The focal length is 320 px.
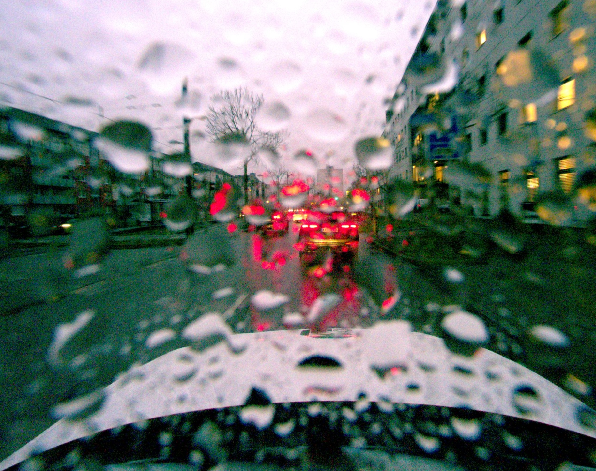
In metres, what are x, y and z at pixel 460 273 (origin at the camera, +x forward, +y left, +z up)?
(6.95, -3.67, -0.85)

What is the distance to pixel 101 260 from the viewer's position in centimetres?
1065

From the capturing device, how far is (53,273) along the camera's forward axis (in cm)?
869

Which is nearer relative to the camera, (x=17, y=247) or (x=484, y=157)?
(x=17, y=247)

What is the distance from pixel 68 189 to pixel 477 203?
57873 mm

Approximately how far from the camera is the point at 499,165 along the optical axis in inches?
758

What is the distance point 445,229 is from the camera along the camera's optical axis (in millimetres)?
14159

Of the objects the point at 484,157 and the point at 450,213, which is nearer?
the point at 484,157

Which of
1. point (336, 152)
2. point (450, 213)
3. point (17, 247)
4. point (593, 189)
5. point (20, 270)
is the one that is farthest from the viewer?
point (336, 152)

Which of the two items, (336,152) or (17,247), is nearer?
(17,247)

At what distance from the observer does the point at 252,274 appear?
787cm

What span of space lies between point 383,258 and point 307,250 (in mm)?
2254

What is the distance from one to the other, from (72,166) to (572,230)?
6265 cm

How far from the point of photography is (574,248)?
26.5 ft

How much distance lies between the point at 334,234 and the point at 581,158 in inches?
469

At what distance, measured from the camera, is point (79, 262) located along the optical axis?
10473 mm

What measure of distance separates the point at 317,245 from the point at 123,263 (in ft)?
19.5

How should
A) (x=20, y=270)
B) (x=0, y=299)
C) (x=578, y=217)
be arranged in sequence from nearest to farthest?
1. (x=0, y=299)
2. (x=20, y=270)
3. (x=578, y=217)

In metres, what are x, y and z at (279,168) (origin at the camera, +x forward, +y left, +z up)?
(40.49, 2.18, 8.62)

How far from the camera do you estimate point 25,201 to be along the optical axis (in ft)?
66.6

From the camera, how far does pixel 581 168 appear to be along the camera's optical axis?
486 inches

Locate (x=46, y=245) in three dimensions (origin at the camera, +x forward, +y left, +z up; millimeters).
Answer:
(16263, 11945, -406)

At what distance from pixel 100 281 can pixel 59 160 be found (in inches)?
2210
